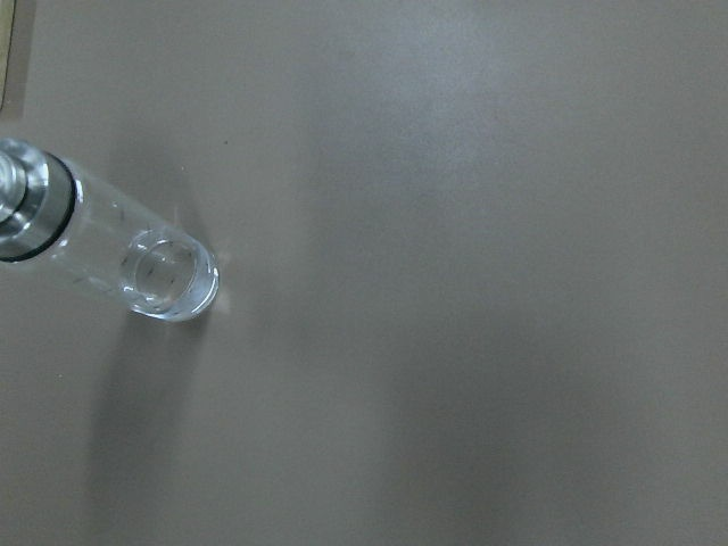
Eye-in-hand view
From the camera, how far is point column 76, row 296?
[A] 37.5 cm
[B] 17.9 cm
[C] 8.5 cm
A
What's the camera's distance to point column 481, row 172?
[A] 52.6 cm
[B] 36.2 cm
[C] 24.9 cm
B
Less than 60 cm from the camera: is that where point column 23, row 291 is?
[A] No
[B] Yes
B
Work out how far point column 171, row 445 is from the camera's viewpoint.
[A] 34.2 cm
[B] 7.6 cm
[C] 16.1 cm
A
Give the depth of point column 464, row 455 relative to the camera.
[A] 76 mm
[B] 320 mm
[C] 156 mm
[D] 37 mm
B
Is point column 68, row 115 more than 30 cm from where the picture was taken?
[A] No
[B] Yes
B
